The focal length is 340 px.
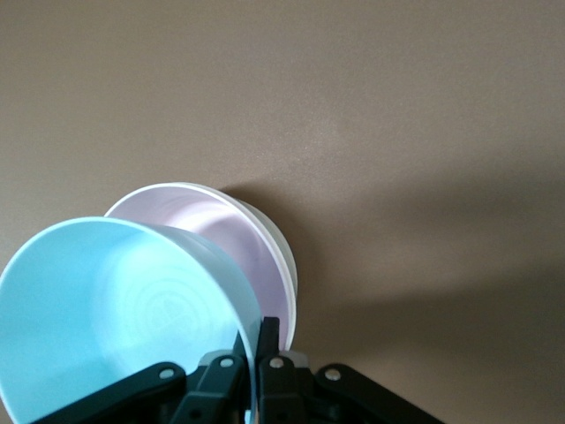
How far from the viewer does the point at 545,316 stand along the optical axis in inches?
6.63

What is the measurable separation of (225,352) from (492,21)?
0.193 m

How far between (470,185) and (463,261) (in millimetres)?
40

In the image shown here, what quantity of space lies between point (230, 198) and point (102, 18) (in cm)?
15.9

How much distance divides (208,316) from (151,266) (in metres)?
0.037

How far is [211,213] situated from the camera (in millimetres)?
209

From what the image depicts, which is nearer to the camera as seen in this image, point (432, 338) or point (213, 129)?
point (432, 338)

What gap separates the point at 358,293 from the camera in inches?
7.70

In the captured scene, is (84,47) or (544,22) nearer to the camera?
(544,22)

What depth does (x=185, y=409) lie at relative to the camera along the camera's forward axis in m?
0.089

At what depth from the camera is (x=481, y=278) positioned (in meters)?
0.176

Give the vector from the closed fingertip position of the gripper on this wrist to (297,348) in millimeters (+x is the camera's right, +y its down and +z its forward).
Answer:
(18, 24, 47)

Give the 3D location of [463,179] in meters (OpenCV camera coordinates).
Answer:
(0.092, -0.017, 0.174)

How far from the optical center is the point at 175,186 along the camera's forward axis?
0.649 ft

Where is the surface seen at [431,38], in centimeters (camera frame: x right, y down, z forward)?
(7.4, -8.9, 17.2)

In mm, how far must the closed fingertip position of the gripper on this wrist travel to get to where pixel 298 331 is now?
51

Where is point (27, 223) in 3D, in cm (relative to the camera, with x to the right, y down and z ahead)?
(-20.5, 0.8, 26.9)

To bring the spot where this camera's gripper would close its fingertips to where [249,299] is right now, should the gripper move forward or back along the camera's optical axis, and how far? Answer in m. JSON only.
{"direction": "back", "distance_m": 0.021}

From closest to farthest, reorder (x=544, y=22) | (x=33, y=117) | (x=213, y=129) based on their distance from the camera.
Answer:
(x=544, y=22) → (x=213, y=129) → (x=33, y=117)

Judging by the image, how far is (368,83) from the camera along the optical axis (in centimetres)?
18.3

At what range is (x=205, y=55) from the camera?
0.688ft

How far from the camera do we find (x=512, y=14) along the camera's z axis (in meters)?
0.161

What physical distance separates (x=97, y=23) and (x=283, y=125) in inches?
6.05

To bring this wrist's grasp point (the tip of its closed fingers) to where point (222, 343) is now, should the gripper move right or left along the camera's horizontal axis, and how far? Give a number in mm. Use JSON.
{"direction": "left", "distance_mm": 19}

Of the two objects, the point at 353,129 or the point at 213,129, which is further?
the point at 213,129

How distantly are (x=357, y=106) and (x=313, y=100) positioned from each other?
2.5 cm

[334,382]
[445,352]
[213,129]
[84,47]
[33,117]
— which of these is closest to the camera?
[334,382]
